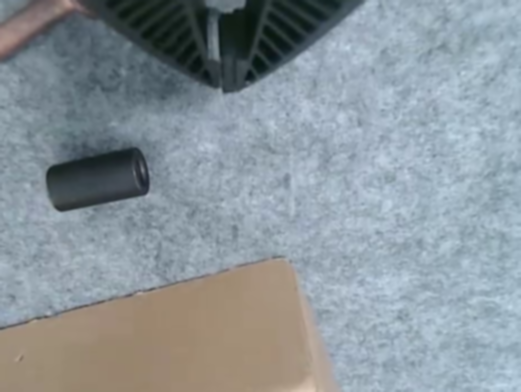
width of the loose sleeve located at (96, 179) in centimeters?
The true width of the loose sleeve located at (96, 179) is 1.8cm.
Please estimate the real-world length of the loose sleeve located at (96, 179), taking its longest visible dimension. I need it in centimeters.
The length of the loose sleeve located at (96, 179) is about 3.7cm.
